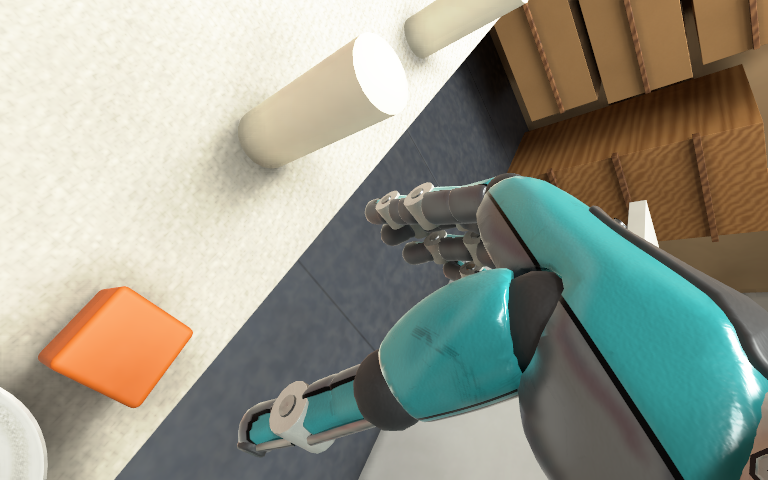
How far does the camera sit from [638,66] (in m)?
1.789

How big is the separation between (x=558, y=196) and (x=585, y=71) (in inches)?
87.77

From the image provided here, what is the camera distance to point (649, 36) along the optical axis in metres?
1.698

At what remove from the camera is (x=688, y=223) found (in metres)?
2.176

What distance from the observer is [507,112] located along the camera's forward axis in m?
2.771

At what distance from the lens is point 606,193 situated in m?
2.274

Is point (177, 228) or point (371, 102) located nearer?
point (371, 102)

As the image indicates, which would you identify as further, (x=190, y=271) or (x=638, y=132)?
(x=638, y=132)

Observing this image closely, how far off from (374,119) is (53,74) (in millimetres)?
202

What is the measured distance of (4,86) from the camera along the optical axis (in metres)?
0.221

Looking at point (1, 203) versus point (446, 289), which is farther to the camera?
point (1, 203)

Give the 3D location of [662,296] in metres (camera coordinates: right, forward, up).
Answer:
(0.034, 0.046, -0.007)

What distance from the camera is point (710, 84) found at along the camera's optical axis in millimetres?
2157

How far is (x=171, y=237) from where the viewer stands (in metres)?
0.277

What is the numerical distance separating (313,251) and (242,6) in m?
1.012

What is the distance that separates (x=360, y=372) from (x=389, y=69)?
22.3 cm

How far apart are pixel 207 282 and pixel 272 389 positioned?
0.967 metres

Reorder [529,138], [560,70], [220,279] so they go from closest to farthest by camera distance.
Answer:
[220,279]
[560,70]
[529,138]

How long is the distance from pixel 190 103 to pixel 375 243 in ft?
4.162

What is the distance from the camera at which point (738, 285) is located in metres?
3.142

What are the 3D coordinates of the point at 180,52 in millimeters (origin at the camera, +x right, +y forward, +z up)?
(-160, 298, 147)

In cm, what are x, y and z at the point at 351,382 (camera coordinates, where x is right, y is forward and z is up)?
(-0.6, 7.2, -2.7)

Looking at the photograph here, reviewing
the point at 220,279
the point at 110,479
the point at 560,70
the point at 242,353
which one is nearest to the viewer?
the point at 110,479
